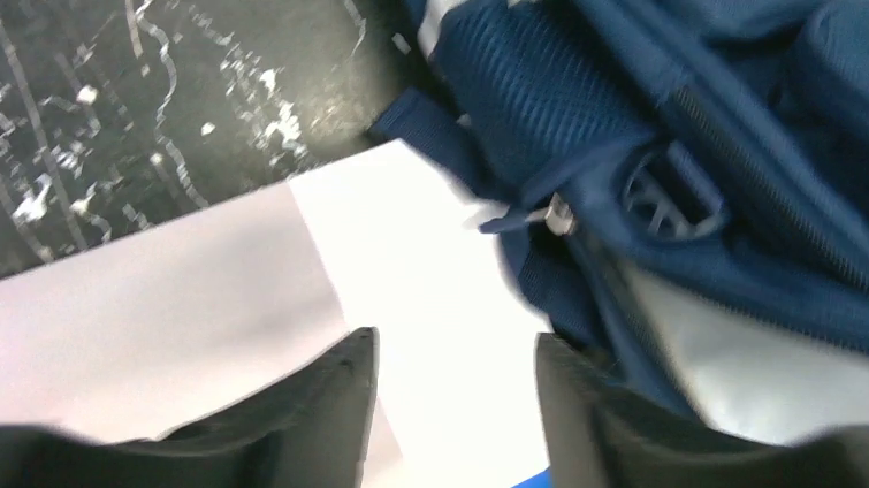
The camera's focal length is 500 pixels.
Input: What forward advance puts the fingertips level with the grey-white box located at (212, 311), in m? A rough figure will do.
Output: 0.04
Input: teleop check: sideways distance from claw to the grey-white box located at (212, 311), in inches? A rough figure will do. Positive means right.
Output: -4
